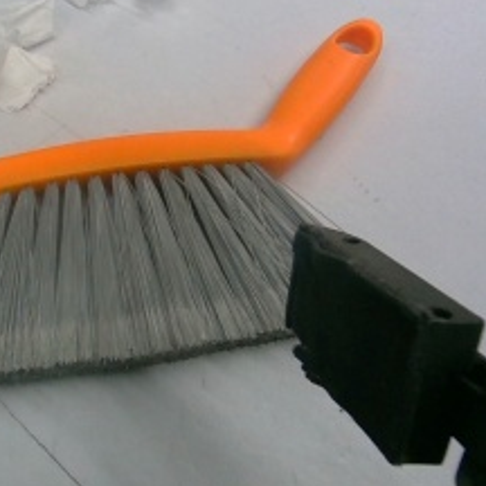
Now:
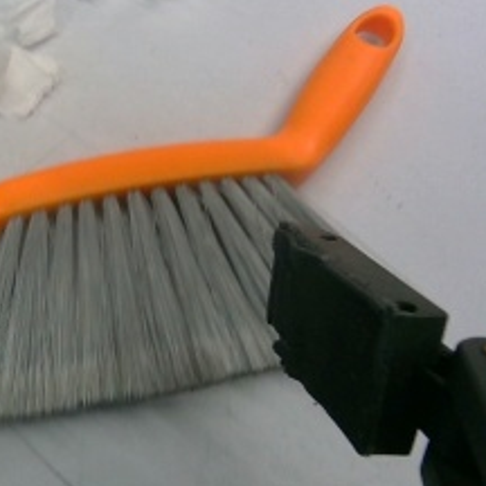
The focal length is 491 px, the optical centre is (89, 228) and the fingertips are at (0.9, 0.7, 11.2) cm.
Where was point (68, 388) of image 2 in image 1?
[46, 349]
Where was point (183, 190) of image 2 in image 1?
[165, 174]
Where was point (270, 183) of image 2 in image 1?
[249, 171]
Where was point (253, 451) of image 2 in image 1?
[226, 421]
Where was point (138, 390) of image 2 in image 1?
[114, 353]
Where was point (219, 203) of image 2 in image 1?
[199, 187]
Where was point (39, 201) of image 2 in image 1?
[28, 179]
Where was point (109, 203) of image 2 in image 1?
[94, 183]
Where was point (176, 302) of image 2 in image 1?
[154, 274]
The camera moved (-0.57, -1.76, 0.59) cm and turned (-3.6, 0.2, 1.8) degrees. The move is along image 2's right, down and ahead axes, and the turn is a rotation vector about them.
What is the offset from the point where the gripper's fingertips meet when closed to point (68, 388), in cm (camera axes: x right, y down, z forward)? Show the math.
Same point in image 1: (46, 349)
Lens distortion: small
Without the rotation = (46, 349) rotated by (3.6, -0.2, -1.8) degrees = (48, 318)
Shift in y = 318 − 388 = -70 px
Pixels from centre = 318 − 228 = 90 px
Depth = (focal length × move down − pixels from centre × move ahead) ÷ shift = (491 × (-1.76) − 90 × 0.59) ÷ (-70) = (-864.16 − 53.1) ÷ (-70) = -917.26 ÷ (-70) = 13.1 cm
Right of the camera = (x − centre x) × depth ÷ focal length = (68 − 89) × 13.1 ÷ 491 = -0.6 cm
Down from the camera = (y − centre y) × depth ÷ focal length = (388 − 228) × 13.1 ÷ 491 = 4.3 cm
From the fingertips = (right, down, depth) − fingertips = (-0.6, 4.3, 13.1) − (0.9, 0.7, 11.2) = (-1.5, 3.6, 1.9) cm
Between the fingers? no
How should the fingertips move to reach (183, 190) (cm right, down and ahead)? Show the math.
Same point in image 1: (165, 174)
Lens distortion: small
Without the rotation = (165, 174) rotated by (3.6, -0.2, -1.8) degrees = (162, 140)
Shift in y = 140 − 190 = -50 px
Pixels from centre = 140 − 228 = -88 px
Depth = (focal length × move down − pixels from centre × move ahead) ÷ shift = (491 × (-1.76) − (-88) × 0.59) ÷ (-50) = (-864.16 − (-51.92)) ÷ (-50) = -812.24 ÷ (-50) = 16.2 cm
Right of the camera = (x − centre x) × depth ÷ focal length = (183 − 89) × 16.2 ÷ 491 = 3.1 cm
Down from the camera = (y − centre y) × depth ÷ focal length = (190 − 228) × 16.2 ÷ 491 = -1.3 cm
From the fingertips = (right, down, depth) − fingertips = (3.1, -1.3, 16.2) − (0.9, 0.7, 11.2) = (2.2, -2.0, 5.0) cm
Between the fingers? no
